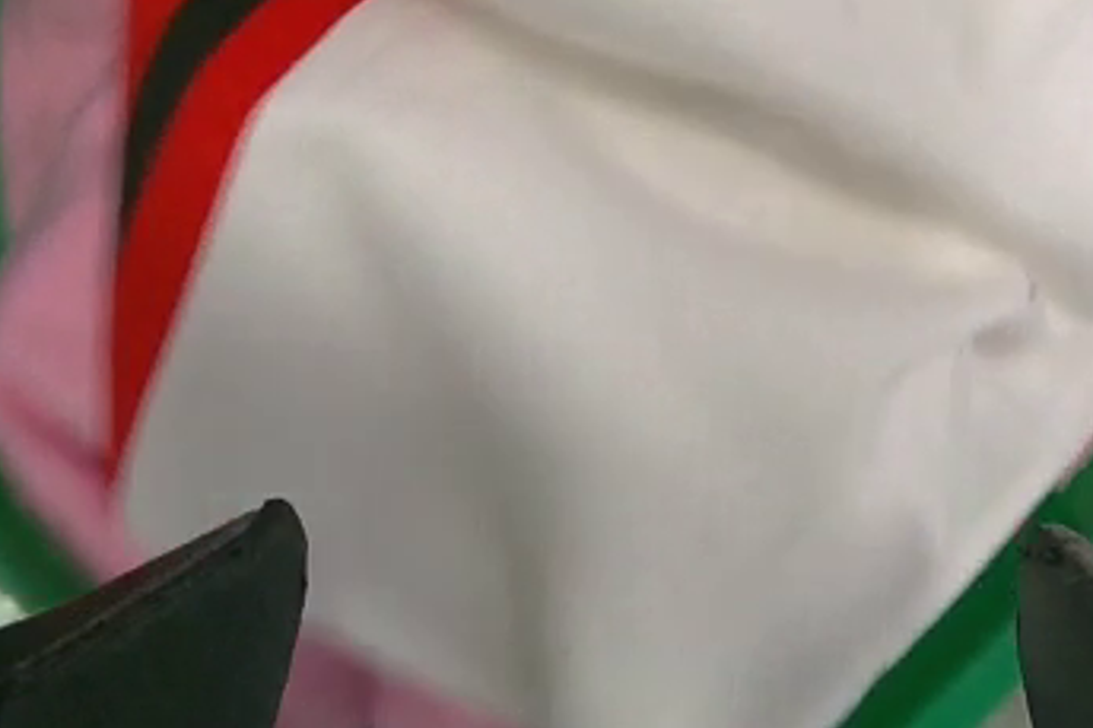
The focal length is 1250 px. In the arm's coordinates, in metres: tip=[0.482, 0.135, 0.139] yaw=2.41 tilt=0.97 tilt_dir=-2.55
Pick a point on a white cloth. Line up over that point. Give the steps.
White cloth: pixel (684, 271)
Spot straight below the gripper: (619, 538)
Offset right in the picture ≈ 0.005 m
Offset up in the picture ≈ 0.034 m
Picture right, in the arm's axes = (cos(yaw), sin(yaw)) = (cos(2.41), sin(2.41)) = (-0.744, 0.668)
Picture up, in the arm's axes = (-sin(yaw), cos(yaw)) = (-0.668, -0.744)
Move = offset right · picture right + offset up · picture up = 0.005 · (-0.744, 0.668) + 0.034 · (-0.668, -0.744) = (-0.026, -0.022) m
Goal = tip + move = (0.482, 0.135) + (-0.026, -0.022) = (0.456, 0.113) m
Distance to move = √((-0.026)² + (-0.022)²) = 0.034 m
Already lined up (within 0.02 m)? 0.034 ≥ 0.02, so no
